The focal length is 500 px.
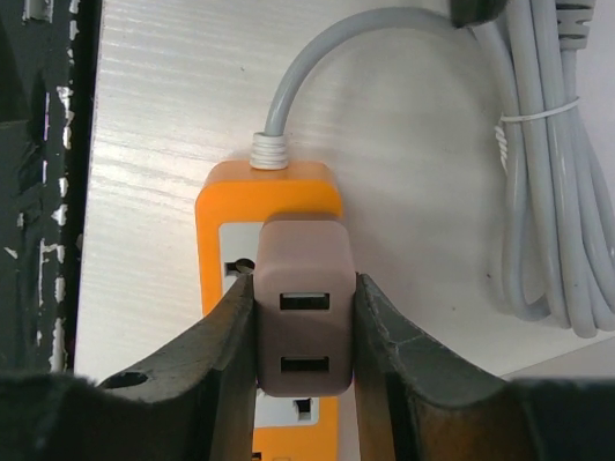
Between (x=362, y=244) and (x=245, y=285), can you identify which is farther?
(x=362, y=244)

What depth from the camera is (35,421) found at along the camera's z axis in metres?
0.033

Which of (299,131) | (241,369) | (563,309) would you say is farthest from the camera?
(299,131)

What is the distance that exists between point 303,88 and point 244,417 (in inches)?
5.31

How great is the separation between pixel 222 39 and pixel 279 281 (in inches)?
4.32

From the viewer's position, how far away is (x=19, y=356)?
22.7 centimetres

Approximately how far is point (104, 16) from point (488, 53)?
14.1cm

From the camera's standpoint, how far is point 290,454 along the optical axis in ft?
0.637

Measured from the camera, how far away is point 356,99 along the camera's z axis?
19.3 centimetres

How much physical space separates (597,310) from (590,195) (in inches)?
1.68

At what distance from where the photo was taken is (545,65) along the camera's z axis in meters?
0.155

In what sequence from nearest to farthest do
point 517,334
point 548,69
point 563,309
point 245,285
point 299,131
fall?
point 245,285
point 548,69
point 563,309
point 299,131
point 517,334

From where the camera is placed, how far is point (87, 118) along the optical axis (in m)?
0.200

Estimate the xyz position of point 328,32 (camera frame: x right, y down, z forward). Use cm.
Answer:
(0.8, -7.4, 18.6)

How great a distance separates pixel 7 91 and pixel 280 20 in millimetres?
119

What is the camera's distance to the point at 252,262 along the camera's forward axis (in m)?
0.170

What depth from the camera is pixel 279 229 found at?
0.146 m

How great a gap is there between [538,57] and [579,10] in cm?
1.7

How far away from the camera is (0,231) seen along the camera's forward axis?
212mm

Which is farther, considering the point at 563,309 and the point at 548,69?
the point at 563,309

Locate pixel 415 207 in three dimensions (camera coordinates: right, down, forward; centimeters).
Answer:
(4.4, -0.9, 20.4)

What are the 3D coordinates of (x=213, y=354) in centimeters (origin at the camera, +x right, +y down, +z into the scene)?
(-1.6, 2.1, 8.7)

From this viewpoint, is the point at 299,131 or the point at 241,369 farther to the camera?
the point at 299,131
